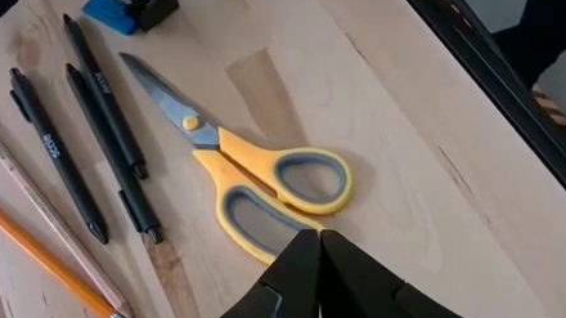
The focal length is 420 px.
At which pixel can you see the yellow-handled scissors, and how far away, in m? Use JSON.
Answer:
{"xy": [260, 179], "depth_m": 0.247}

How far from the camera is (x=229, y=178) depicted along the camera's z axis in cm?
24.8

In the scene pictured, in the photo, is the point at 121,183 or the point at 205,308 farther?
the point at 121,183

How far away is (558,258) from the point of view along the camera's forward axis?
223mm

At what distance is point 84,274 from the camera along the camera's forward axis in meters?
0.242

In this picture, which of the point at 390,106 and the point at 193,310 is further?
the point at 390,106

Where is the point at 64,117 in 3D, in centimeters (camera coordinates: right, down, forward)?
(-14.7, -2.7, 28.2)

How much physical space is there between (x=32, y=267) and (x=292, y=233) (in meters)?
0.157

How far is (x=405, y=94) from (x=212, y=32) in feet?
0.458

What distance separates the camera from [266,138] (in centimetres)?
26.4

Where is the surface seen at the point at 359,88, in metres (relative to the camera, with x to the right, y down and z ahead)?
(0.050, -0.046, 0.271)

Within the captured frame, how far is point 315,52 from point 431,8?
86 millimetres

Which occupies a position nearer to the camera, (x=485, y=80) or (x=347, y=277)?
(x=347, y=277)

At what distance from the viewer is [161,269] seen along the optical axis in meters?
0.239

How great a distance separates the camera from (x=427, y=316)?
0.201 ft

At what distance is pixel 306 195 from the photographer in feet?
0.814

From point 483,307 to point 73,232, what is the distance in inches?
9.43

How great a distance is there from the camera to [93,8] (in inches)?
12.17
